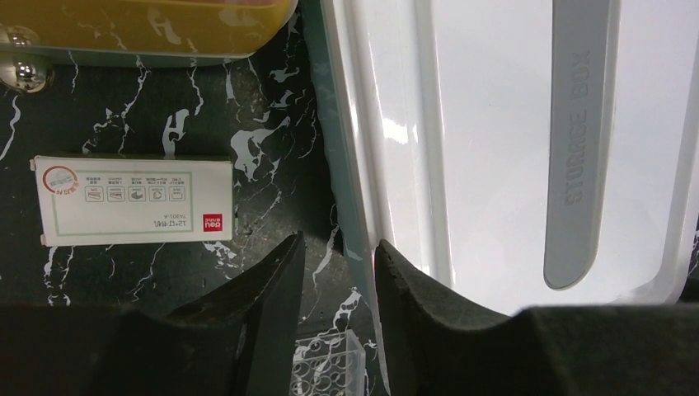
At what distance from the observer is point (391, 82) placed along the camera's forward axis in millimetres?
133

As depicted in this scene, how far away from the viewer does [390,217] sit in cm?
14.5

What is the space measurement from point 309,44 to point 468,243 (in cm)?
19.0

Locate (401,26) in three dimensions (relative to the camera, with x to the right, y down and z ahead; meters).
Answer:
(0.021, -0.064, 0.130)

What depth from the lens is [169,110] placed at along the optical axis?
0.821 feet

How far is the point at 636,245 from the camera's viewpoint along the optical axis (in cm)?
20.5

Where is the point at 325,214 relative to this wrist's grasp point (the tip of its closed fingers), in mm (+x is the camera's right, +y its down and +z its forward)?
(-13, -7, 158)

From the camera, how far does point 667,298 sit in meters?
0.23

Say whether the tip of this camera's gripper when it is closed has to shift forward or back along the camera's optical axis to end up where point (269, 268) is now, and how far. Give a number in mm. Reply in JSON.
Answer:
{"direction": "back", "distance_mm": 43}

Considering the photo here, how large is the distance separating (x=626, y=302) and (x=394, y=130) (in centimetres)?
19.2

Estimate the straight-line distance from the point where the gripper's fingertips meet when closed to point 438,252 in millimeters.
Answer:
47

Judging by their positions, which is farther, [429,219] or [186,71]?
[186,71]

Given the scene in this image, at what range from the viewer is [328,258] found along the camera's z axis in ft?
1.04

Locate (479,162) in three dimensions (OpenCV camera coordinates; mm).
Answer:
(61, -17, 159)

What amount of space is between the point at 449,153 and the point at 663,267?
17.6 cm

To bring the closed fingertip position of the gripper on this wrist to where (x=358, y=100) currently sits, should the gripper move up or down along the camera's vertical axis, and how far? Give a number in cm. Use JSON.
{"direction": "up", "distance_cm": 5.5}

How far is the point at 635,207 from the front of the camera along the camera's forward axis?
7.75 inches

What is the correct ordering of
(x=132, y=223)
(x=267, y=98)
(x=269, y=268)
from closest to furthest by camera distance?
(x=269, y=268)
(x=132, y=223)
(x=267, y=98)

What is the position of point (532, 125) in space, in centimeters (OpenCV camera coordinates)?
(8.9, -3.5, 16.6)

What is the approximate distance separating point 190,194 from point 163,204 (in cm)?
1.8

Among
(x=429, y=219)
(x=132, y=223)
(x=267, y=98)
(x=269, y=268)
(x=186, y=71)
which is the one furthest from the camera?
(x=267, y=98)

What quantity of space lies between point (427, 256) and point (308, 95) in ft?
0.57

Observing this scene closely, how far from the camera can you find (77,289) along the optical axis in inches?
10.18

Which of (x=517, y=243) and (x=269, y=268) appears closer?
(x=269, y=268)

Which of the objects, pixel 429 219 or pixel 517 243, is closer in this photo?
pixel 429 219

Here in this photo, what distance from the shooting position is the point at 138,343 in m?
0.04

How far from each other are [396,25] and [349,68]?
2.4 centimetres
